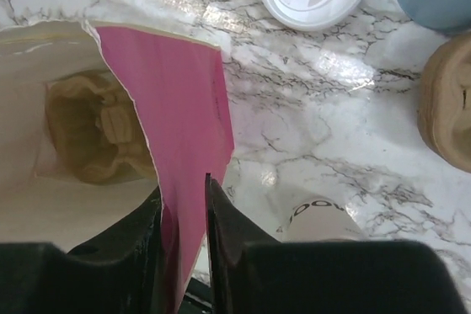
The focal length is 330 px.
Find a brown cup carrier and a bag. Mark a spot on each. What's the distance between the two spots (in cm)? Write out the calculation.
Brown cup carrier: at (95, 129), depth ≈ 33.1 cm
Bag: at (48, 109), depth ≈ 31.3 cm
Gap in the image plane ≈ 4.3 cm
Depth gap = 33.1 − 31.3 = 1.8 cm
Straight-line distance = √(gap in the image plane² + depth gap²) = √(4.3² + 1.8²) = 4.7 cm
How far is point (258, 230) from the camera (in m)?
0.09
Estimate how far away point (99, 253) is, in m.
0.07
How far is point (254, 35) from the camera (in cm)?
33.1
